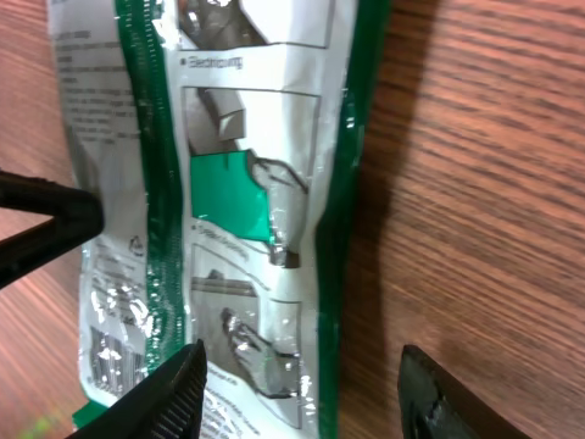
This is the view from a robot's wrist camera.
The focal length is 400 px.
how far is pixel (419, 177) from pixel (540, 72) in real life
0.032 m.
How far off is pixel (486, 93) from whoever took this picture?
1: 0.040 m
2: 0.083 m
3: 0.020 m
2: 0.083 m
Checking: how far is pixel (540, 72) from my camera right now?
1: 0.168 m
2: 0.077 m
2: 0.077 m
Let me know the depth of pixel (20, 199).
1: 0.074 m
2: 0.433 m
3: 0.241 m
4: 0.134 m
4: 0.134 m
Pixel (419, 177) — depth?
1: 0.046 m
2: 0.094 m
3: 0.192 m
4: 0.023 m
2: 0.094 m
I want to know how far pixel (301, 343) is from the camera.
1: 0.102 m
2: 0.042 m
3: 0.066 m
1: 0.102 m
